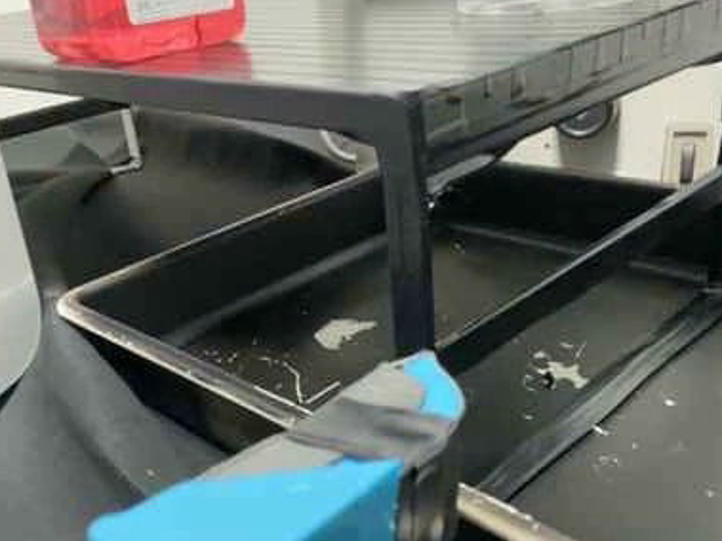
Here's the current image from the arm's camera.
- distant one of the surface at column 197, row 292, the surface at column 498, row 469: surface at column 197, row 292
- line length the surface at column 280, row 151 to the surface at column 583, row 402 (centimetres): 40.5
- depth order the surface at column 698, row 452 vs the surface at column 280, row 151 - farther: surface at column 280, row 151
